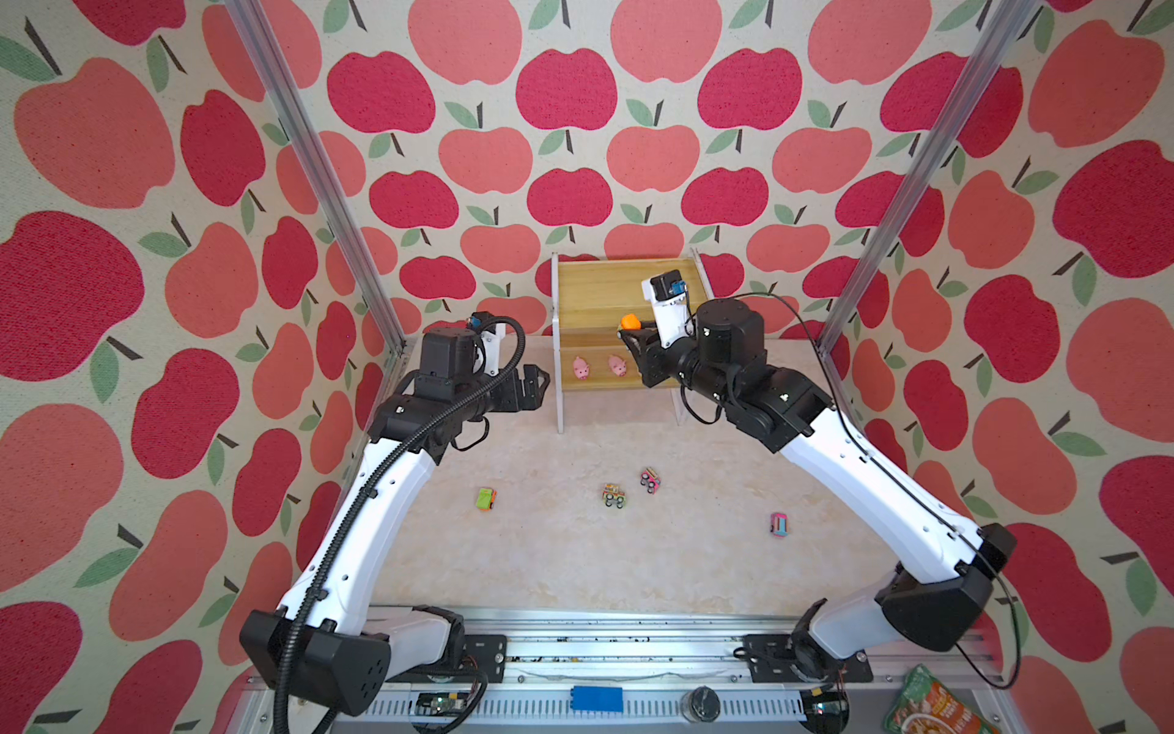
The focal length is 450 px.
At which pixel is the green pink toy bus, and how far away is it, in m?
(612, 496), 0.915 m
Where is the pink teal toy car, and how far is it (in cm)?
(780, 526), 87.5 cm
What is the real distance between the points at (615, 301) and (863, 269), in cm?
64.9
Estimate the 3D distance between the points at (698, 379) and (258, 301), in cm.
72.2
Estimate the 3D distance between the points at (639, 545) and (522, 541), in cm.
23.3
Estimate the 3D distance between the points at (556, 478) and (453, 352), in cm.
51.1
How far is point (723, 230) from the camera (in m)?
1.026
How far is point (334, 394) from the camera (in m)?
0.960
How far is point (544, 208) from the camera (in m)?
0.994
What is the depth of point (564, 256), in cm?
109.5
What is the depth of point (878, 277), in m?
1.046
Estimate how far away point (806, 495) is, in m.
0.948
